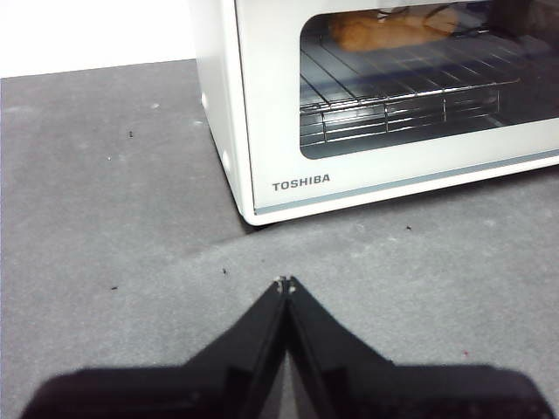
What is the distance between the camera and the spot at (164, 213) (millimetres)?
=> approx. 327 millimetres
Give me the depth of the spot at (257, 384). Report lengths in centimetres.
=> approx. 7.6 centimetres
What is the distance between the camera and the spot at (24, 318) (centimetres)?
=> approx. 24.5 centimetres
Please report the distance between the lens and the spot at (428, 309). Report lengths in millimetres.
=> approx. 247 millimetres
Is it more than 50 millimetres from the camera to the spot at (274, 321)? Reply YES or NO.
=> YES
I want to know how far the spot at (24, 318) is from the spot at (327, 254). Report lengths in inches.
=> approx. 7.8 inches
